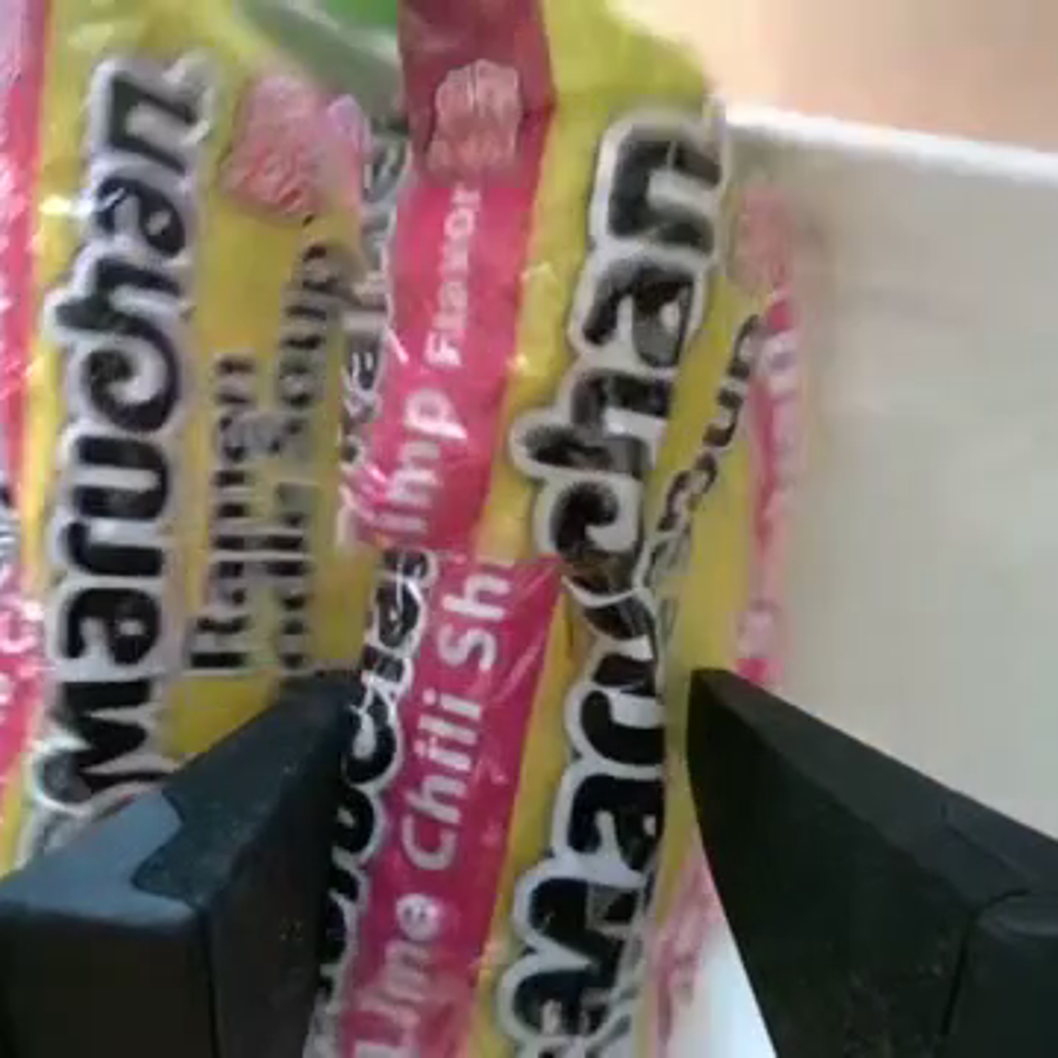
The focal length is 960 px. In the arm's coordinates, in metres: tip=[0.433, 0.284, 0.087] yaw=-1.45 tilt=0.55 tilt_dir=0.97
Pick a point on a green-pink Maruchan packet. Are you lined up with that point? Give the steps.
Green-pink Maruchan packet: pixel (451, 442)
Where the gripper would land: (516, 704)
Gap right in the image ≈ 0.005 m, after correcting for the viewing angle (in raw pixels, the point is left of the landing spot)
Gap up in the image ≈ 0.028 m
Image right, in the arm's axes = (cos(yaw), sin(yaw)) = (cos(-1.45), sin(-1.45)) = (0.121, -0.993)
Image up, in the arm's axes = (-sin(yaw), cos(yaw)) = (0.993, 0.121)
Move = gap right · image right + gap up · image up = 0.005 · (0.121, -0.993) + 0.028 · (0.993, 0.121) = (0.028, -0.002) m
New position = tip + move = (0.433, 0.284) + (0.028, -0.002) = (0.461, 0.282) m
Distance to move = √(0.028² + (-0.002)²) = 0.028 m
Lined up (within 0.02 m)? 0.028 ≥ 0.02, so no
